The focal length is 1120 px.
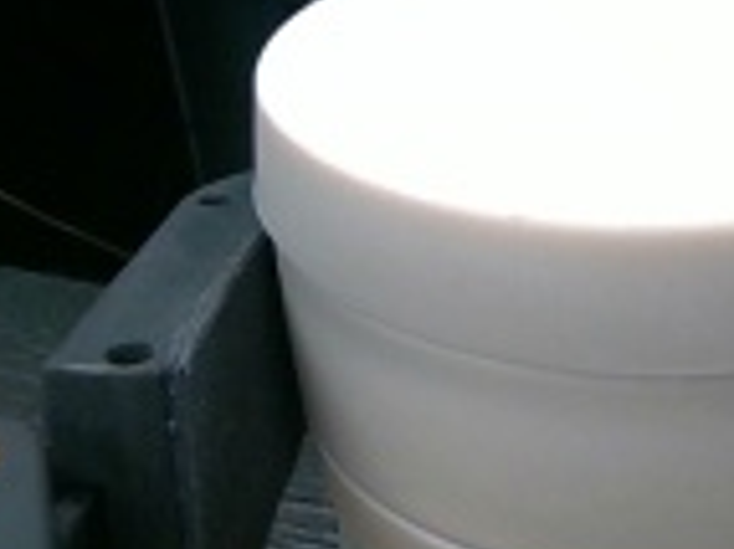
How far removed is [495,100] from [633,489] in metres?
0.027

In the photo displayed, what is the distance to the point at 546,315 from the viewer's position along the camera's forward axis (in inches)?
2.55

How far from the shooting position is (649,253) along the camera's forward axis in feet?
0.202

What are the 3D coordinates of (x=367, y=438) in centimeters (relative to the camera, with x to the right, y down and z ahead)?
(0.0, 1.1, 7.9)

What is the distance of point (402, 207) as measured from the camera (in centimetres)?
6.7

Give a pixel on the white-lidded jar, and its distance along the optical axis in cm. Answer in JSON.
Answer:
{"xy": [649, 320], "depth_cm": 6.3}

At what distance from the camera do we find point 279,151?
7.6 cm

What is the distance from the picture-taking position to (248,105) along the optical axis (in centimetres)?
171.0

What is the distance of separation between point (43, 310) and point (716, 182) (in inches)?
11.36

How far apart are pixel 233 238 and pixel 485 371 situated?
0.026m

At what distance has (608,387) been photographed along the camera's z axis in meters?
0.066

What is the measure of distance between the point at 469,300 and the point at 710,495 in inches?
0.77

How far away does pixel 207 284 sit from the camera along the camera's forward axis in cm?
8.1

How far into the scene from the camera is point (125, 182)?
152.7 centimetres

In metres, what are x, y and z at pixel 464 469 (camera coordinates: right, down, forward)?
(0.007, 0.013, 0.074)
